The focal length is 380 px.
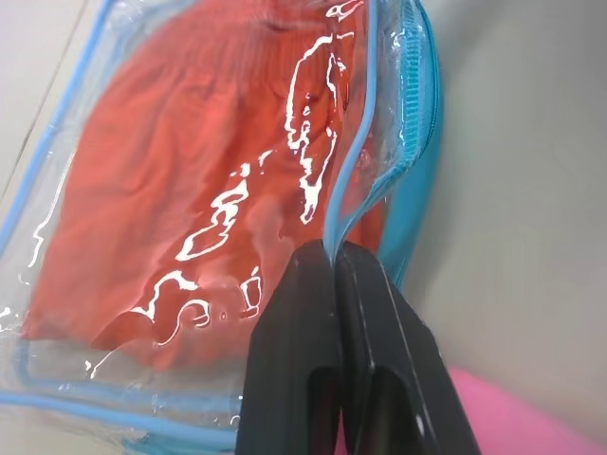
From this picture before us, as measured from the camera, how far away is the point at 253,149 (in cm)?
15.0

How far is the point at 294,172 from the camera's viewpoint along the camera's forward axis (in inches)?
5.36

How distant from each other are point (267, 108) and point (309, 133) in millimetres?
27

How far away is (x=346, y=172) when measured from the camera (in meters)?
0.11

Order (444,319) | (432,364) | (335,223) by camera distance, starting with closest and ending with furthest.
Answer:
(432,364) → (335,223) → (444,319)

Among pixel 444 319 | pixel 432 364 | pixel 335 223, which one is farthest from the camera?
pixel 444 319

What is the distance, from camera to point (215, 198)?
0.14 m

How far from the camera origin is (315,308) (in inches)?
2.52

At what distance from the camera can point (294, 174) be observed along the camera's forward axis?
136 mm

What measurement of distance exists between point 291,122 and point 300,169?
2.4 centimetres

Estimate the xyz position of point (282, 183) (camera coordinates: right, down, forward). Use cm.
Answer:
(-0.8, -1.6, 13.6)

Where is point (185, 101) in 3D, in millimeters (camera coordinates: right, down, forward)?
(-56, -60, 174)

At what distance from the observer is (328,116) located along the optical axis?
0.14m

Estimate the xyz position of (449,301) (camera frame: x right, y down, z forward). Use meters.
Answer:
(0.050, 0.026, 0.127)

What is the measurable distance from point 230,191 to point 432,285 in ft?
0.27

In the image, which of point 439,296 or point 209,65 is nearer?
point 439,296

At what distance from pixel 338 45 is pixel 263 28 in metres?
0.05

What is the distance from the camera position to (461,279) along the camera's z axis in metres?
0.13

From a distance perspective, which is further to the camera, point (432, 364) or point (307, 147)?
point (307, 147)

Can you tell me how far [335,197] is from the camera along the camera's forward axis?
0.321 feet

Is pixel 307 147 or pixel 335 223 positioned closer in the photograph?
pixel 335 223

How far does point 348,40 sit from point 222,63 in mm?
64

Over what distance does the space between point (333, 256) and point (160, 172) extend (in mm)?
111
